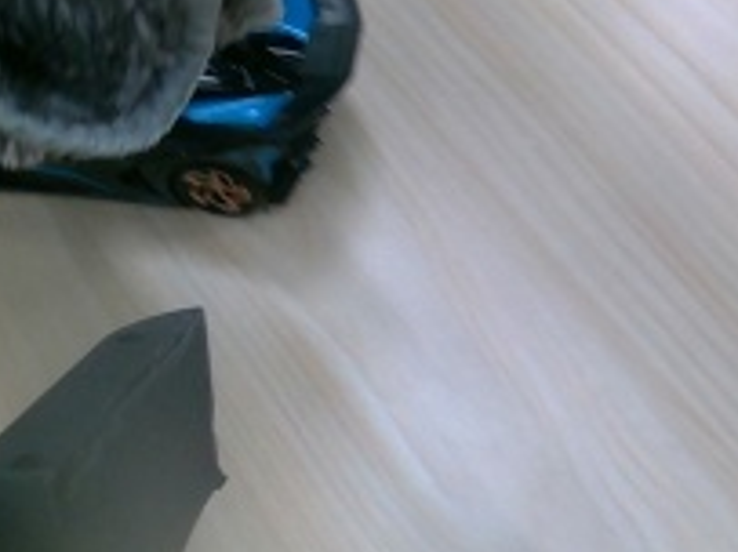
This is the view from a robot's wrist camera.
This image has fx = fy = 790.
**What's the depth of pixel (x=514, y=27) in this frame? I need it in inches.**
about 9.7 inches

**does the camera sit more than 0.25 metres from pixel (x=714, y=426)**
no

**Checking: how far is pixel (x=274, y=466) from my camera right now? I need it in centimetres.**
about 17.8 centimetres

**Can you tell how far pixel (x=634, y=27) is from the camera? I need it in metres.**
about 0.246 metres

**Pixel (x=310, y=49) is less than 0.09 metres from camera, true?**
no

